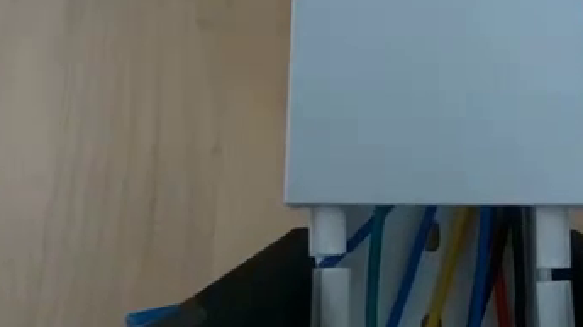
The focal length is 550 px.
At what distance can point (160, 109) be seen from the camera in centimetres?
15.4

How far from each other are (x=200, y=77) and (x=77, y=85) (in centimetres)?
3.4

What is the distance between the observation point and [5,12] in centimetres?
16.9

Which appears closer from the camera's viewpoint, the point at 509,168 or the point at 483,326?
the point at 509,168

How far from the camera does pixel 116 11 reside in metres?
0.163

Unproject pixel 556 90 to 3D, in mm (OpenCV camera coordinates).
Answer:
(41, -11, 80)

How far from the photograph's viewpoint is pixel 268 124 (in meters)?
0.148

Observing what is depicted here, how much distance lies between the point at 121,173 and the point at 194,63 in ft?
0.114

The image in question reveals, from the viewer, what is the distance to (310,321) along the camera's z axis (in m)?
0.090

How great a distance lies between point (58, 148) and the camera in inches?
6.20

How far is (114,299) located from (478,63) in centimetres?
10.8

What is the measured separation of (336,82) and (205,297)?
3.7cm

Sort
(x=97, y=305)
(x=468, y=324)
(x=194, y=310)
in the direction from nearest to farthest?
1. (x=194, y=310)
2. (x=468, y=324)
3. (x=97, y=305)

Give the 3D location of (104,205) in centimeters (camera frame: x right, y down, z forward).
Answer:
(-4.7, 1.1, 15.2)

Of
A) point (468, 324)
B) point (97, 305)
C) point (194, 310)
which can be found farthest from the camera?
point (97, 305)

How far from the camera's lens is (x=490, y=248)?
107 millimetres

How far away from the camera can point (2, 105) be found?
0.534 ft

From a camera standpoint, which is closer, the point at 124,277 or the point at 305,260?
the point at 305,260

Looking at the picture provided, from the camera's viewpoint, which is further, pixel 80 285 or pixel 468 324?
pixel 80 285

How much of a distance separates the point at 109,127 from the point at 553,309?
0.395 feet

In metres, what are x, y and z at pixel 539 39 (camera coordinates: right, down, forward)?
(0.039, -0.020, 0.081)

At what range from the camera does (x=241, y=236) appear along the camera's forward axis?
0.469 ft

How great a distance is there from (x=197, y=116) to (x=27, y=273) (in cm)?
5.8
